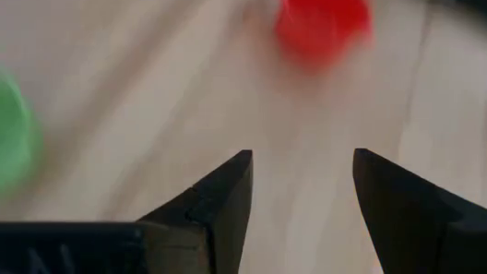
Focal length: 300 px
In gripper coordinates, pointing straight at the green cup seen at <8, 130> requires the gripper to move down.
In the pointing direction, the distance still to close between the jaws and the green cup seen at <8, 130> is 8.6 cm.
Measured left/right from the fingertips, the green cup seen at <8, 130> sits 19.0 cm to the left.
